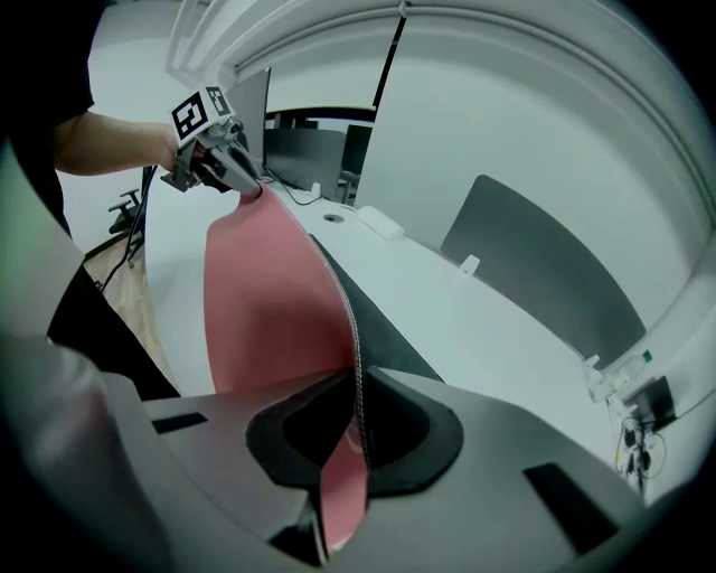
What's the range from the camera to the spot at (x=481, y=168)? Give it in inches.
Approximately 18.6 in.
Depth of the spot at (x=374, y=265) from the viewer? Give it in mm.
364 mm from the camera.
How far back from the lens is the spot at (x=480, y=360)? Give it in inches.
It's about 9.3 in away.
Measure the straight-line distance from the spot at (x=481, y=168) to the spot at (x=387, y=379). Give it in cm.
I'd say 75.6 cm.
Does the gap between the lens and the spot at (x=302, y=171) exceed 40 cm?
yes
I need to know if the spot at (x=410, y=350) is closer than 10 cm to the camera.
no
